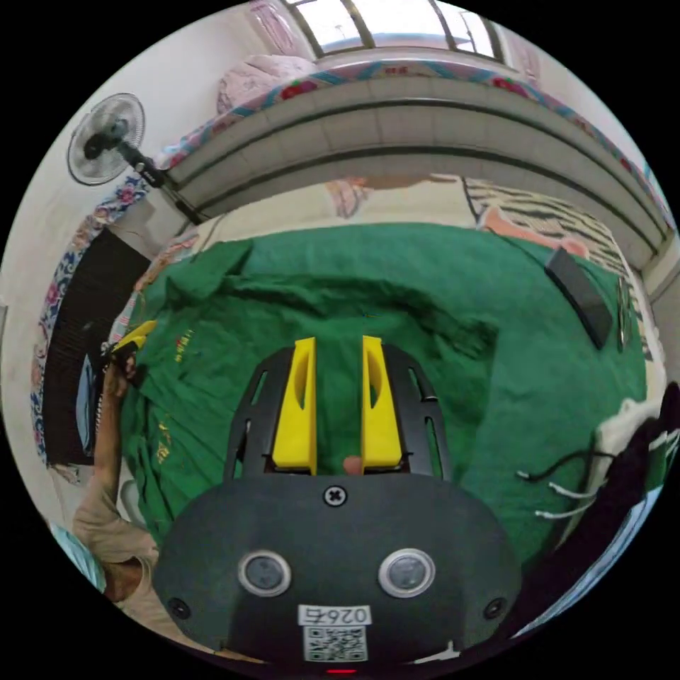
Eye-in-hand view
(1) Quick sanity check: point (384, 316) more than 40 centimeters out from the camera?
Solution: no
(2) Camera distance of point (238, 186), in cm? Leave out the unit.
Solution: 86.9
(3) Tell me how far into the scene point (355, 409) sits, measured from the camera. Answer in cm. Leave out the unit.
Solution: 22.8
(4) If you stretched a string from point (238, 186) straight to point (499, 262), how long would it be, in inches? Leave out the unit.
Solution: 52.8
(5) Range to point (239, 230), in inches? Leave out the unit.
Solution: 19.6
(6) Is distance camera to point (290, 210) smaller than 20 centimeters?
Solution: no
